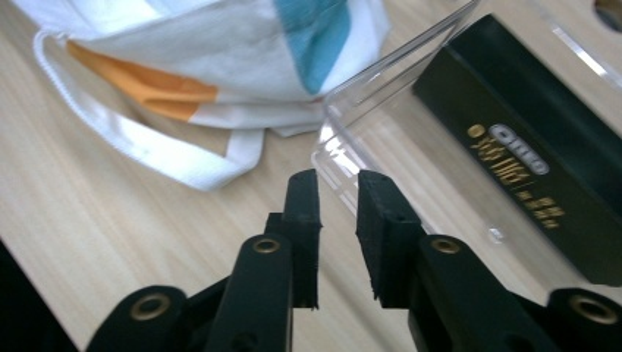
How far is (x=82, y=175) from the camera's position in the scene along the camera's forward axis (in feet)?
0.672

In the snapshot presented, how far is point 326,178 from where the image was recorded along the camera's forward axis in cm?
22.4

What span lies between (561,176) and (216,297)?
8.23 inches

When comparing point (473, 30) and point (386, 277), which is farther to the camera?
point (473, 30)

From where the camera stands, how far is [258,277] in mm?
61

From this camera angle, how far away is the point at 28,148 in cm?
20.6

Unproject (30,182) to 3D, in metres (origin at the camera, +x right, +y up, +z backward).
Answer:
(-0.177, -0.004, -0.200)

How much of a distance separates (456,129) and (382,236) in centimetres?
18.8

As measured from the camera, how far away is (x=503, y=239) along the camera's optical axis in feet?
0.744

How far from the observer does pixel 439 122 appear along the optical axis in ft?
0.815

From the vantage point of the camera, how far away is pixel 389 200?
0.085m

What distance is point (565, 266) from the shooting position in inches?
8.89

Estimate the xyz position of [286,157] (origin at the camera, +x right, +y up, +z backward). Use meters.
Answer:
(-0.017, 0.013, -0.225)

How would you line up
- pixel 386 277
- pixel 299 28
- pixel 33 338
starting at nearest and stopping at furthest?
pixel 386 277, pixel 299 28, pixel 33 338

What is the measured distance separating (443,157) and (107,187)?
23.5 centimetres

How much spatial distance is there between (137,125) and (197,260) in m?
0.088

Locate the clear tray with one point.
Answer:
[382,110]
